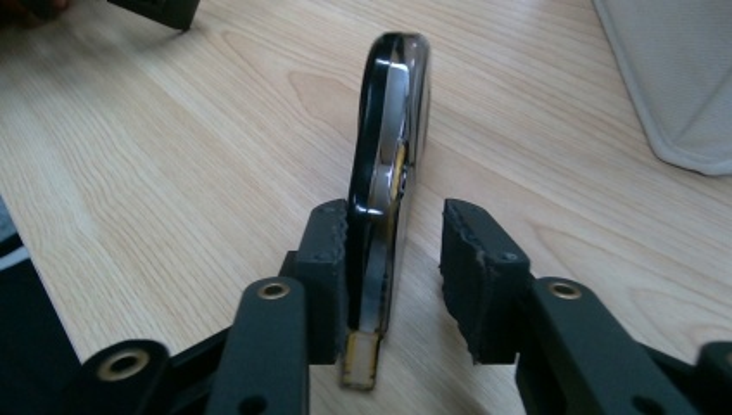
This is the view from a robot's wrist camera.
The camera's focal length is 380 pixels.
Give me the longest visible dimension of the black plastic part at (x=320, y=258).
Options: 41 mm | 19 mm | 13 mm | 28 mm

41 mm

